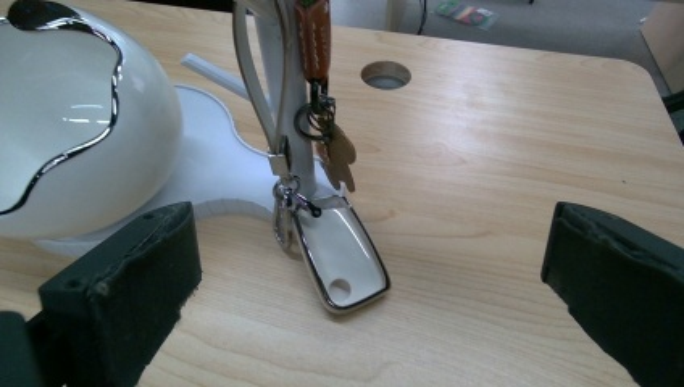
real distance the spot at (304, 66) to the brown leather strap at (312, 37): 1.6 cm
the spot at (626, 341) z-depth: 6.7 cm
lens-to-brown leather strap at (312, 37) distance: 14.8 cm
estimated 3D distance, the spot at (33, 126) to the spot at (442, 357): 29.5 cm
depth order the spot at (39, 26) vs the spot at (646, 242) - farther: the spot at (39, 26)
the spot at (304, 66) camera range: 16.2 cm
